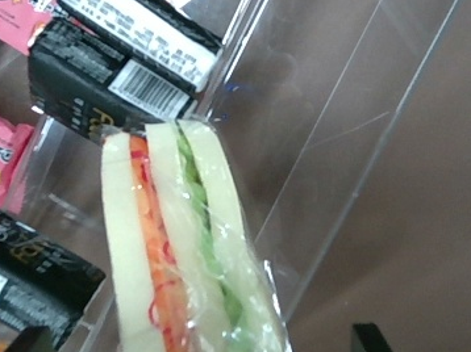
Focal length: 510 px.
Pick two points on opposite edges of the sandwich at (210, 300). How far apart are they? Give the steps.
Real size ≈ 5.0 cm
Edge pixels: (119, 318), (269, 289)
Apparent size = sqrt((269 - 119)^2 + (318 - 289)^2) = 153 px
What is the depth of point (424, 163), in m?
0.371
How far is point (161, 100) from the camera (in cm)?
22.6
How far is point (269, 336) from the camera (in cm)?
15.8
